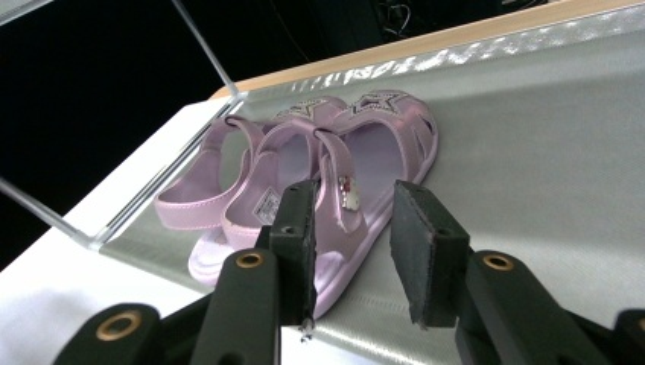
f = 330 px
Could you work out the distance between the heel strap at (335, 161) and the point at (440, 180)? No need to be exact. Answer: 8 cm
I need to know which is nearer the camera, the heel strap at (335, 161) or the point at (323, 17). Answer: the heel strap at (335, 161)
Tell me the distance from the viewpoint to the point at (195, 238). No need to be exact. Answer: 27 cm
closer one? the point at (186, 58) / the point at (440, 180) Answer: the point at (440, 180)
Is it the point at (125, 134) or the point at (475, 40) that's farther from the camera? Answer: the point at (125, 134)
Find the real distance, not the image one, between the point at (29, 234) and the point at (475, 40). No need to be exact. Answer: 109 cm
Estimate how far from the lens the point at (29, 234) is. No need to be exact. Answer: 85 cm
